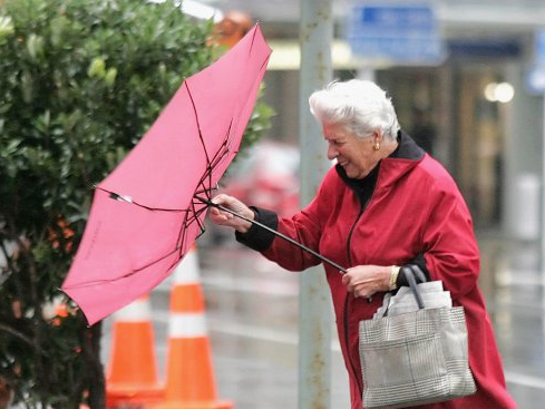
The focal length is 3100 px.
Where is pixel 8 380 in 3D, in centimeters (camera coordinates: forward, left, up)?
(1157, 98, -66)

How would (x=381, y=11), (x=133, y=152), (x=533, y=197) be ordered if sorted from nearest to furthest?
(x=133, y=152) < (x=381, y=11) < (x=533, y=197)

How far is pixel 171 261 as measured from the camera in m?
8.82

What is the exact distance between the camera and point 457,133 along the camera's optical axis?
6106 cm

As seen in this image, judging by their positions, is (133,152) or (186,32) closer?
(133,152)

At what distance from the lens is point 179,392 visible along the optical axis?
53.2 feet

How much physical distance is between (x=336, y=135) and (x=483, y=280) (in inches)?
829

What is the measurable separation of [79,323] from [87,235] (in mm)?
3186

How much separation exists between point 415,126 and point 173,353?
146 feet

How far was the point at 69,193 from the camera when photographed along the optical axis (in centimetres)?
1046

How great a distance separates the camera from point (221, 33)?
12027mm

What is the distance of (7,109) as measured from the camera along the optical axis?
34.5 feet

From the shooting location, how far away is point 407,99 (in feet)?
206

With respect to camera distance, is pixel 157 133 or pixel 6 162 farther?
pixel 6 162

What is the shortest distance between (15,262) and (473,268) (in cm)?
307

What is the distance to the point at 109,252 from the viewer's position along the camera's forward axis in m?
8.30

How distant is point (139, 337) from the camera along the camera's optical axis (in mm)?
17776

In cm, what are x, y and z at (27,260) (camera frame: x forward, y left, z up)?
(1113, 88, -20)

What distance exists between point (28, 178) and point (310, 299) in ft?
3.91

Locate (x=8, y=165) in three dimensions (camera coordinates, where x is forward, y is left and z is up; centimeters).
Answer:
(1039, 88, 13)

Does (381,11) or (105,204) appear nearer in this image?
(105,204)

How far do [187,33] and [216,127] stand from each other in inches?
94.7

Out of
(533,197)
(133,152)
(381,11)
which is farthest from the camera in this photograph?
(533,197)
